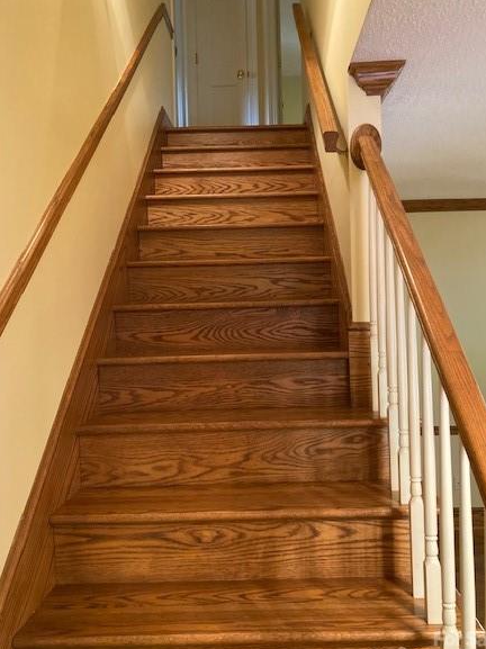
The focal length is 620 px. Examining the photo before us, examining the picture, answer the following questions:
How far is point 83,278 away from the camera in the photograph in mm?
2023

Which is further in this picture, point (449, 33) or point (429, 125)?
point (429, 125)

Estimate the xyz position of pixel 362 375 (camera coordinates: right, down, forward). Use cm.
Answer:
(39, 16, 201)

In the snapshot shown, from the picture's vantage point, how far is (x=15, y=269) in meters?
1.42

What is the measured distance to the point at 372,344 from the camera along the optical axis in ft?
6.25

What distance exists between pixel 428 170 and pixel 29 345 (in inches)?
96.4

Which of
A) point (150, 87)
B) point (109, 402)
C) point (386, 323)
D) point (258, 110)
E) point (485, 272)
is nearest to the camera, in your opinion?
point (386, 323)

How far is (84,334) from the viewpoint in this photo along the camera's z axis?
6.59 feet

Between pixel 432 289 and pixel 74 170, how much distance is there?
1148 mm

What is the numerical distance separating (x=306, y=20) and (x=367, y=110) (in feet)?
5.69

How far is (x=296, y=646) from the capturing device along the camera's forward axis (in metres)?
1.34

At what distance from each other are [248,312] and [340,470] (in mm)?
757

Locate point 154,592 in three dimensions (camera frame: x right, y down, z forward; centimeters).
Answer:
(-21, 65, 151)

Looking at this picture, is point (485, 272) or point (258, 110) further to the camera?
point (258, 110)

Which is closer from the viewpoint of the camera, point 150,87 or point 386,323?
point 386,323

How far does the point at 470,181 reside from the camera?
3543 mm

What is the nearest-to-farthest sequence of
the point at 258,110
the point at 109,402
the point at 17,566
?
the point at 17,566
the point at 109,402
the point at 258,110

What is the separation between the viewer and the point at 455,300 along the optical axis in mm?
4005

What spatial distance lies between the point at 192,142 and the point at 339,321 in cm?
186

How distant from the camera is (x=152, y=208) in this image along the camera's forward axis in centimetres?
301

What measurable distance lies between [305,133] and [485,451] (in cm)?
290

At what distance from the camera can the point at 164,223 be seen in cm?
301

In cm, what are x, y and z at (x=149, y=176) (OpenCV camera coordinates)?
(-47, -75, 312)
